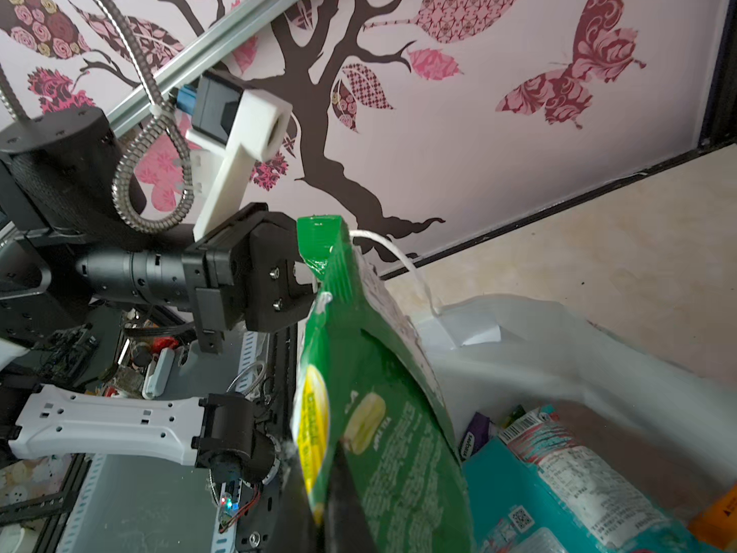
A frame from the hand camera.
The depth of the point at 21,485 is 864 millimeters.
The distance of the point at 23,131 from the point at 16,387 is about 318 millimeters.
The camera sees the point at 25,28 at a depth of 355 millimeters.
From the point at 6,10 to the point at 21,485 it is 1151 millimeters.
The point at 481,315 and the point at 25,28 are 605 millimeters apart.
The point at 23,131 sits 159 millimeters from the camera.
